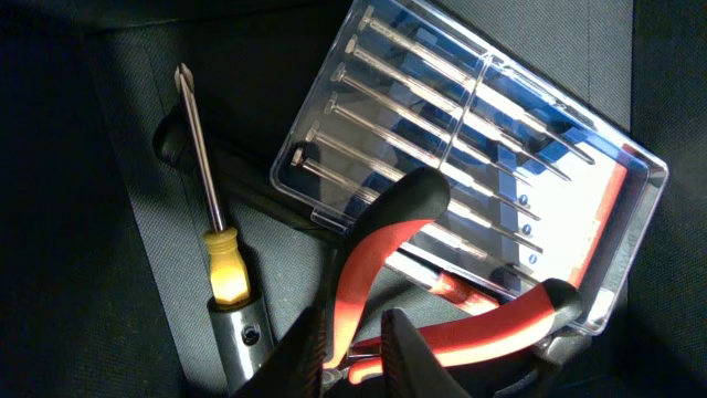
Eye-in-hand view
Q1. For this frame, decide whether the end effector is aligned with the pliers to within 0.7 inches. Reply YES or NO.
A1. NO

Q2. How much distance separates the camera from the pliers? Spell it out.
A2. four inches

